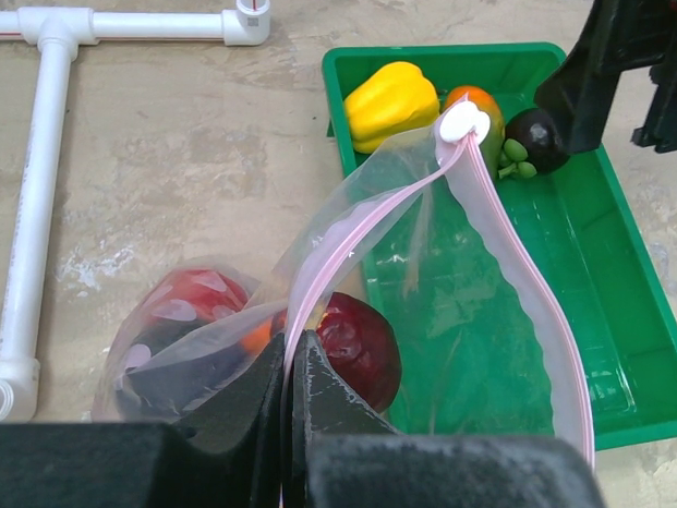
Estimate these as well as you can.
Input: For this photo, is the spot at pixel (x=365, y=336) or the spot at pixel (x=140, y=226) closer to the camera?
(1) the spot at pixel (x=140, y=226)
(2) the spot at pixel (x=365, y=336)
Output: 2
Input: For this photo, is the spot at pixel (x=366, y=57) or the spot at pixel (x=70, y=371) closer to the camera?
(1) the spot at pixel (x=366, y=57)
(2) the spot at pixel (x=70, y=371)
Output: 2
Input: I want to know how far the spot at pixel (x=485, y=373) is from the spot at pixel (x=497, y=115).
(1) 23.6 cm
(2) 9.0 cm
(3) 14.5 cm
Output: 1
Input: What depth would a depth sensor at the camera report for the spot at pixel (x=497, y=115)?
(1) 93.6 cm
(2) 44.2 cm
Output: 2
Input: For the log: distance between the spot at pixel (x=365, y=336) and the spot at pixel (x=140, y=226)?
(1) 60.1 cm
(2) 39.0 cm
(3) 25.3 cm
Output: 3
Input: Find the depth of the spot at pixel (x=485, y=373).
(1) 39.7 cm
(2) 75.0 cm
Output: 1
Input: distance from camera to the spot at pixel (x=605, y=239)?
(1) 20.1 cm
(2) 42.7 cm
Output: 2
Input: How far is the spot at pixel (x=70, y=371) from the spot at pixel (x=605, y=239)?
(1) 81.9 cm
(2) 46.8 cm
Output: 2
